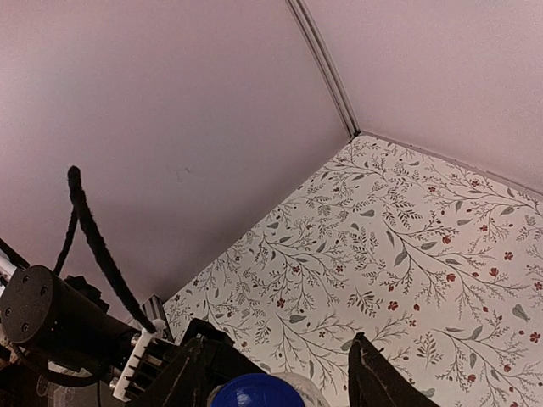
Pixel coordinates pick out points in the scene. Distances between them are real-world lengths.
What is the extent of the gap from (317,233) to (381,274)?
0.576 feet

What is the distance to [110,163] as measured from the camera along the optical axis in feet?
1.788

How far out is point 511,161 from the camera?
421 mm

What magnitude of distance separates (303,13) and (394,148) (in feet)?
1.317

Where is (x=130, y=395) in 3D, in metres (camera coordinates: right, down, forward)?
(-0.065, 0.087, 0.100)

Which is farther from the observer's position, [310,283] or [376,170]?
[376,170]

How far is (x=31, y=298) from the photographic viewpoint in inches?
5.14

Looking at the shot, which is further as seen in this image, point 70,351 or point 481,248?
point 481,248

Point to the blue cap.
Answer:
[254,393]

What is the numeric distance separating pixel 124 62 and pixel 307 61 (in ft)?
1.451

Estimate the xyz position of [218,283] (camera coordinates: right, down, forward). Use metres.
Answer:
(-0.124, 0.186, 0.634)

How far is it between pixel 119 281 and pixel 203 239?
626 millimetres

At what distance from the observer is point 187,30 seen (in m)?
0.516

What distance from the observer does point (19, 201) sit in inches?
18.05

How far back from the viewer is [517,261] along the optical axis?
33.8cm

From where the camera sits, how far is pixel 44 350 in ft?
0.393

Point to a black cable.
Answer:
[93,237]

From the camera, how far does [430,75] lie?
1.535ft

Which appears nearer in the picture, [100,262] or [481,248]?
[100,262]
